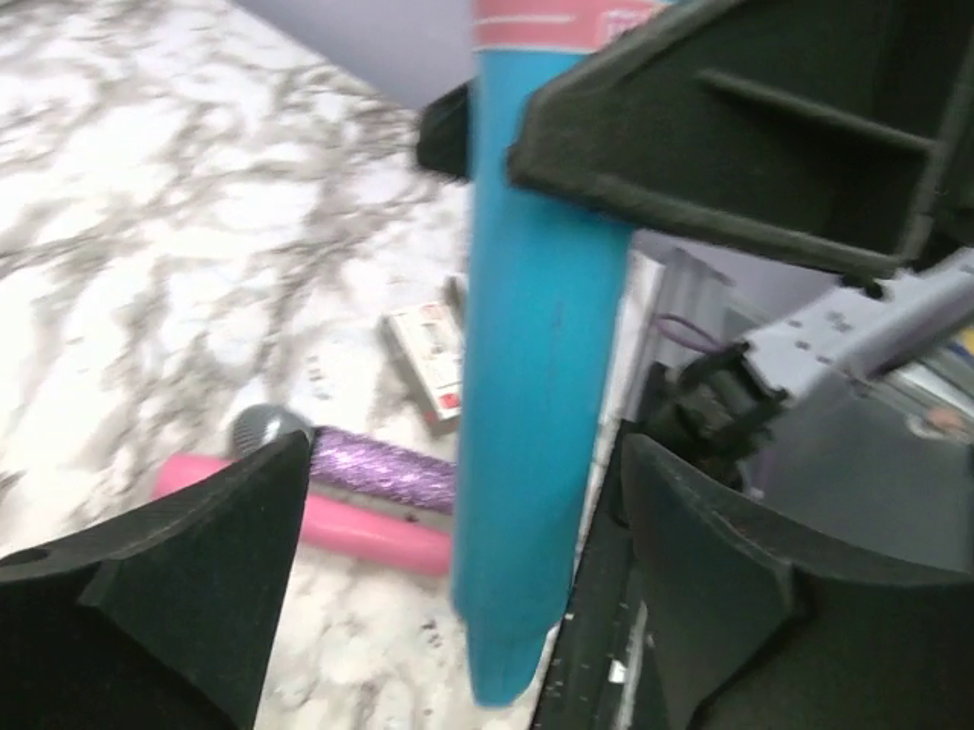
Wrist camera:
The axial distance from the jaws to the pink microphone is 9.8 centimeters.
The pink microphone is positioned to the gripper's left.
